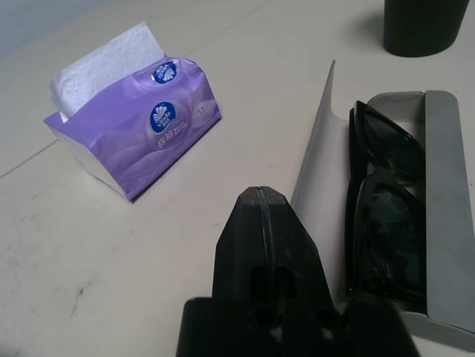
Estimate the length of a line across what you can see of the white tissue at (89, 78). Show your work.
Actual size ≈ 10.1 cm
Opposite edges: (54, 102), (153, 36)
Size in the image = √((153 - 54)² + (102 - 36)²) = 119 px
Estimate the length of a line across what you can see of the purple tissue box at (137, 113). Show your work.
Actual size ≈ 7.8 cm
Opposite edges: (112, 84), (178, 158)
Size in the image = √((178 - 112)² + (158 - 84)²) = 99 px
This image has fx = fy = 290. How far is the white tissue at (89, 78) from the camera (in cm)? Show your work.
Depth = focal length × actual size / size in the image = 290 × 10.1 / 119 = 24.6 cm
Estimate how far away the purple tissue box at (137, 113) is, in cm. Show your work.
Depth = focal length × actual size / size in the image = 290 × 7.8 / 99 = 22.8 cm
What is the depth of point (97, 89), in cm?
23.0
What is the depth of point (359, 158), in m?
0.166
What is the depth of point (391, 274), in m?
0.120
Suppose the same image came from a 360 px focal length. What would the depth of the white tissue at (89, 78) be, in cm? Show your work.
Depth = focal length × actual size / size in the image = 360 × 10.1 / 119 = 30.6 cm
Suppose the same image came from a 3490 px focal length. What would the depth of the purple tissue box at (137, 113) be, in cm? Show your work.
Depth = focal length × actual size / size in the image = 3490 × 7.8 / 99 = 275.0 cm
